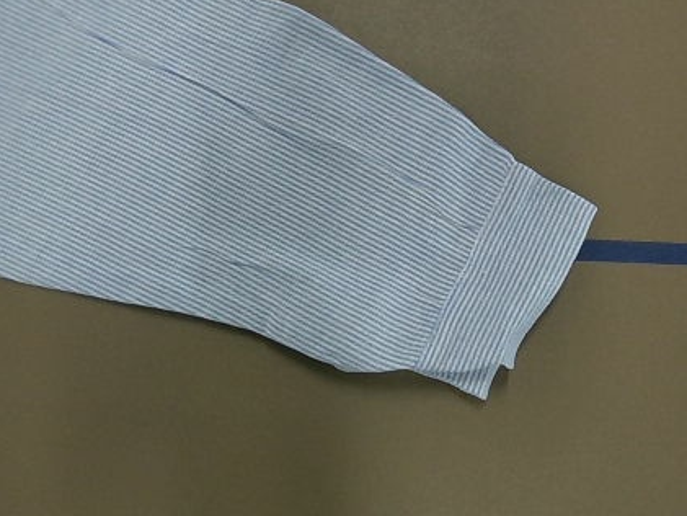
the spot at pixel (252, 495) depth value = 34.3 centimeters
the spot at pixel (376, 489) depth value = 34.1 centimeters
the spot at pixel (229, 234) z distance from camera = 35.1 centimeters
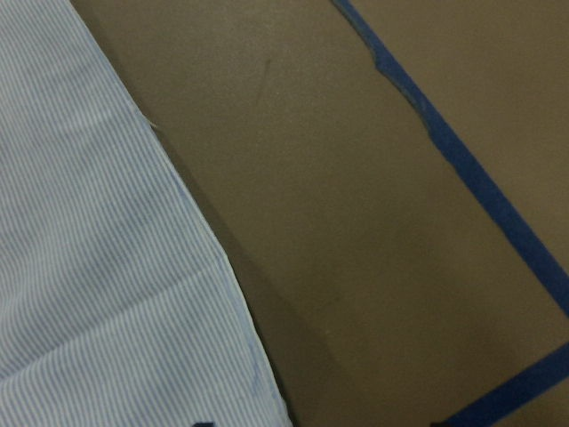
the spot at pixel (396, 174) depth value = 17.9 centimeters
the spot at pixel (490, 208) depth value = 17.0 centimeters
the spot at pixel (98, 355) z distance from camera = 17.8 centimeters
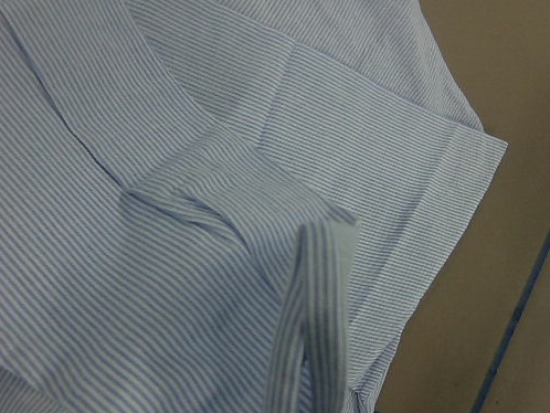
the spot at pixel (84, 361) depth value = 21.2 centimeters
the spot at pixel (169, 296) depth value = 23.0 centimeters
the spot at pixel (210, 309) z distance from camera = 22.9 centimeters
